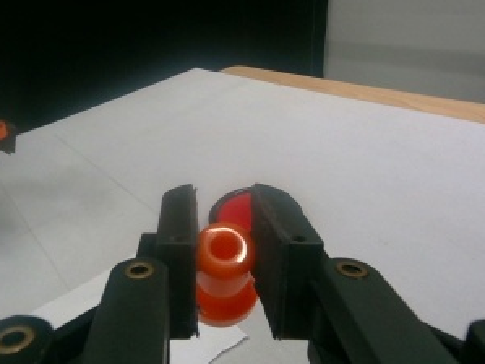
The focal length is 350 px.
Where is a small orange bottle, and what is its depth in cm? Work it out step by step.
Position in the image: (224, 291)
Edge pixels: (227, 223), (227, 325)
Apparent size = 325 - 223 = 102 px
Real size ≈ 2.9 cm
Distance = focal length * real size / apparent size = 350 * 2.9 / 102 = 10.0 cm
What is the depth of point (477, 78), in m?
1.32
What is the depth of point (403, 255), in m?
0.23
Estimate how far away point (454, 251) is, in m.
0.22
